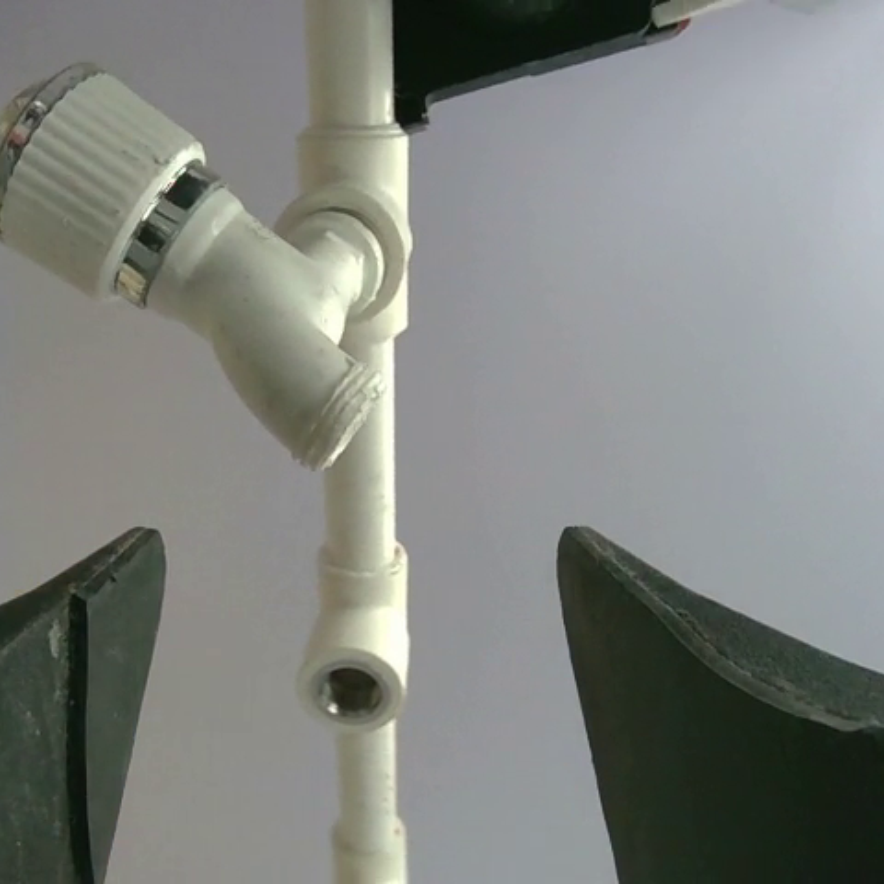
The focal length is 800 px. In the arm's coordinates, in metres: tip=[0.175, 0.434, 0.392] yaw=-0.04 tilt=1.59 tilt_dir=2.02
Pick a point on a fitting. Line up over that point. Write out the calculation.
Fitting: at (356, 221)
Spot straight below the gripper: left of the picture
Error right in the picture ≈ -0.047 m (as if seen from straight overhead; perspective puts the point's pixel right of the landing spot)
Error up in the picture ≈ 0.082 m
Picture right, in the arm's axes = (cos(yaw), sin(yaw)) = (cos(-0.04), sin(-0.04)) = (0.999, -0.040)
Picture up, in the arm's axes = (-sin(yaw), cos(yaw)) = (0.040, 0.999)
Move = error right · picture right + error up · picture up = -0.047 · (0.999, -0.040) + 0.082 · (0.040, 0.999) = (-0.044, 0.084) m
Goal = tip + move = (0.175, 0.434) + (-0.044, 0.084) = (0.131, 0.518) m
Distance to move = √((-0.044)² + 0.084²) = 0.095 m
Lined up before the move (within 0.02 m)? 0.095 ≥ 0.02, so no
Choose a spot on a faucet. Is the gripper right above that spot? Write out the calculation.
Faucet: at (245, 304)
Spot straight below the gripper: left of the picture
Error right in the picture ≈ -0.041 m (as if seen from straight overhead; perspective puts the point's pixel right of the landing spot)
Error up in the picture ≈ 0.011 m
Picture right, in the arm's axes = (cos(yaw), sin(yaw)) = (cos(-0.04), sin(-0.04)) = (0.999, -0.040)
Picture up, in the arm's axes = (-sin(yaw), cos(yaw)) = (0.040, 0.999)
Move = error right · picture right + error up · picture up = -0.041 · (0.999, -0.040) + 0.011 · (0.040, 0.999) = (-0.041, 0.013) m
Goal = tip + move = (0.175, 0.434) + (-0.041, 0.013) = (0.134, 0.447) m
Distance to move = √((-0.041)² + 0.013²) = 0.043 m
Lined up (within 0.02 m)? 0.043 ≥ 0.02, so no
